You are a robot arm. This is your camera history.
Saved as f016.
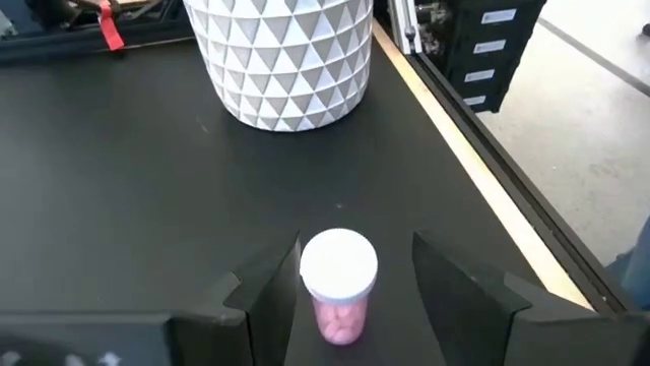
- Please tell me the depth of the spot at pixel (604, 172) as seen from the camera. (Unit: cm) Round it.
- Approx. 121 cm
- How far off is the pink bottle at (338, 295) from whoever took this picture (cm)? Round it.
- Approx. 11 cm
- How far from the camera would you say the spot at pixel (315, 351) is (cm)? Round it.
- Approx. 15 cm
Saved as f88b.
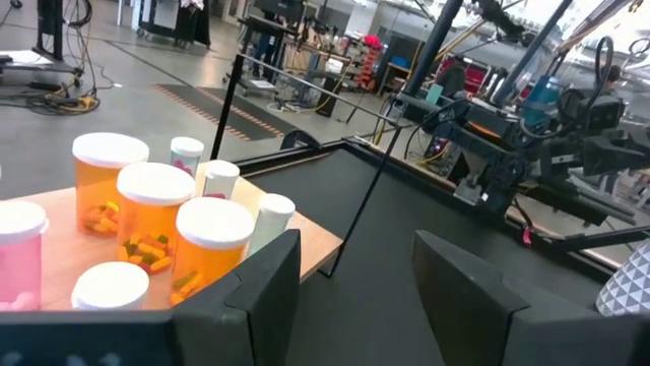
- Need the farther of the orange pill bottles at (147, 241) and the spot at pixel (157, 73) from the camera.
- The spot at pixel (157, 73)
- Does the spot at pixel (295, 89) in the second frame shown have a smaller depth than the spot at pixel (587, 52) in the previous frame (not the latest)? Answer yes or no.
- No
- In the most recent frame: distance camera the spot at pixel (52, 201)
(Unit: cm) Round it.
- Approx. 24 cm
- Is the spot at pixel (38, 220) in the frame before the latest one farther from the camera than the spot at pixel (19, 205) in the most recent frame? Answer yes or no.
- Yes
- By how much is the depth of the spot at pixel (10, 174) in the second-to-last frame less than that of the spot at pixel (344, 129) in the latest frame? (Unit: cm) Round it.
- 323 cm
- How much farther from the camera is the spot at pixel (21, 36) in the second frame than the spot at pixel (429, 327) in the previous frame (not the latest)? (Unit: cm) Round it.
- 257 cm
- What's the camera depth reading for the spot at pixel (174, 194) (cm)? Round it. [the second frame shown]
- Approx. 21 cm
